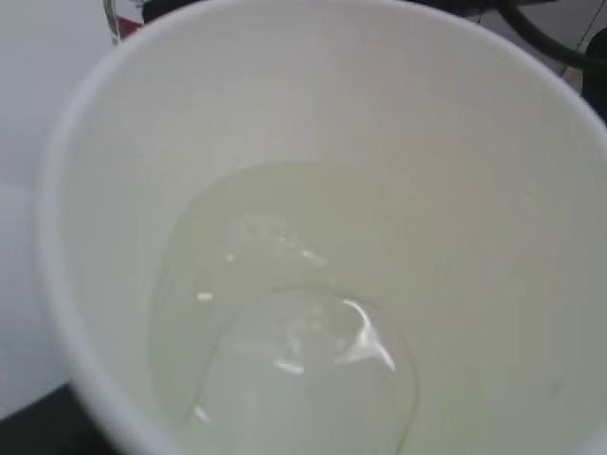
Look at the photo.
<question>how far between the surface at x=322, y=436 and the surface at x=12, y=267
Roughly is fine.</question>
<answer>0.17 metres</answer>
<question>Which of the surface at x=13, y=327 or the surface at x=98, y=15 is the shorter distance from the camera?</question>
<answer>the surface at x=13, y=327</answer>
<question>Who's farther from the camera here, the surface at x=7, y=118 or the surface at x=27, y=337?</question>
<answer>the surface at x=7, y=118</answer>
